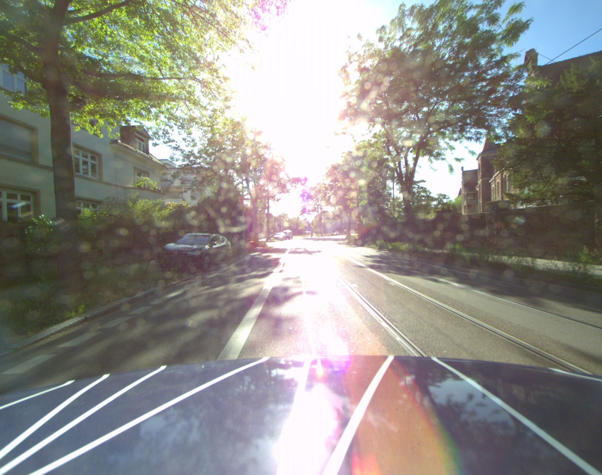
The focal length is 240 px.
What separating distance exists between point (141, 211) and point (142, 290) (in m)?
13.4

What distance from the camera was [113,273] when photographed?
8004 millimetres

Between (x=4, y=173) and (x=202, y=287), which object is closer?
(x=202, y=287)

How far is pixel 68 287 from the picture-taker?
17.8 ft

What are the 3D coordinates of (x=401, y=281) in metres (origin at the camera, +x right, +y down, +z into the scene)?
(3.30, 1.46, 7.88)

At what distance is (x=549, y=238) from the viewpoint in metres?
9.69

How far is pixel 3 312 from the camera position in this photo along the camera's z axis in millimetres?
4911

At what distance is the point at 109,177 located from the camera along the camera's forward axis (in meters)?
17.6

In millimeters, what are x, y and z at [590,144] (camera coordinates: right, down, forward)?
(14018, -4513, 11166)

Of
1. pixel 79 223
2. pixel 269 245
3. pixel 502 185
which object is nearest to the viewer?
pixel 79 223

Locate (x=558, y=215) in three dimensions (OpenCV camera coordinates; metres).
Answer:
(10.25, -0.89, 9.26)

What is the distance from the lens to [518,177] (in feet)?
54.6

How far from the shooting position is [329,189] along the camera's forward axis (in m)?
46.6

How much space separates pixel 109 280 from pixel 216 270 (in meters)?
5.23

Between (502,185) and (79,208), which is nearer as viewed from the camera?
(79,208)

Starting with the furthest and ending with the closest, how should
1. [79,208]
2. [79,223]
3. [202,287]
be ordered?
[79,208] > [79,223] > [202,287]

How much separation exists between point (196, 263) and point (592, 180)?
20.5m

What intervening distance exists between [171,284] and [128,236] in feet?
27.5

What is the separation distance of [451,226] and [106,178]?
24.0 m

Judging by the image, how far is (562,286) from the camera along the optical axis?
619 centimetres

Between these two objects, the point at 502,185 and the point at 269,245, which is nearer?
the point at 269,245

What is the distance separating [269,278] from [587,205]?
38.6ft

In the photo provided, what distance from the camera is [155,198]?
68.4ft
